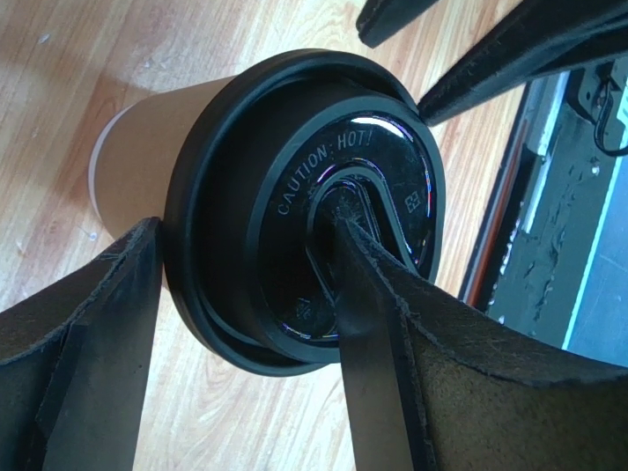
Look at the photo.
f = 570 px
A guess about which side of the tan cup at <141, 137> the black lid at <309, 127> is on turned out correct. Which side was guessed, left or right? right
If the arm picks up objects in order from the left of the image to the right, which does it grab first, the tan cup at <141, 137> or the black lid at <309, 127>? the tan cup
